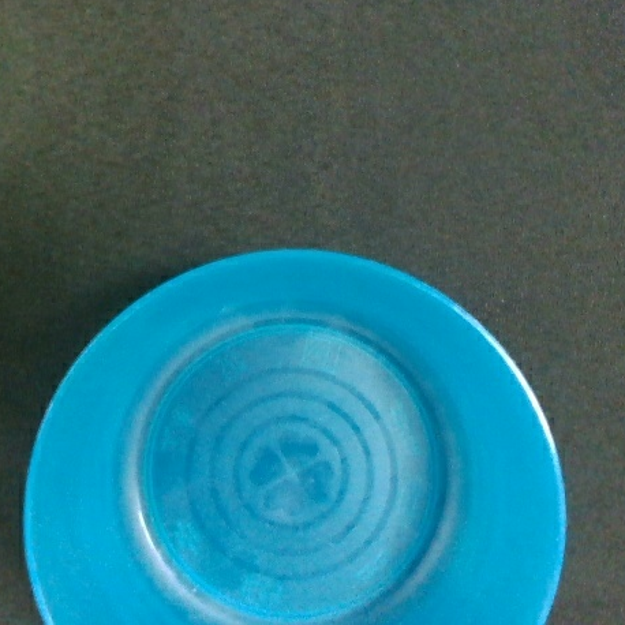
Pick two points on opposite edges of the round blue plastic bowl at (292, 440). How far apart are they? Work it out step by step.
Real size: about 11.3 cm
Edge pixels: (38, 438), (550, 438)
Apparent size = 550 - 38 = 512 px
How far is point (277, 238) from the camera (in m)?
0.23
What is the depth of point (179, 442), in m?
0.23
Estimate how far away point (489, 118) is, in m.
0.23
